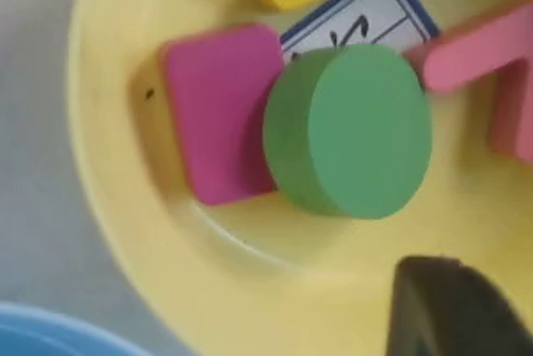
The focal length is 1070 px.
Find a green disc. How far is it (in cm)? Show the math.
Position in the image: (346, 137)
Opposite edges: (264, 131), (431, 131)
Apparent size = 431 - 264 = 167 px
Actual size ≈ 3.3 cm
Distance from the camera = focal length · actual size / apparent size = 1070 · 3.3 / 167 = 21.1 cm
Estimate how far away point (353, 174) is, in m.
0.209
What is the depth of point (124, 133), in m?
0.221
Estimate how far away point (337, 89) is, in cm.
20.7
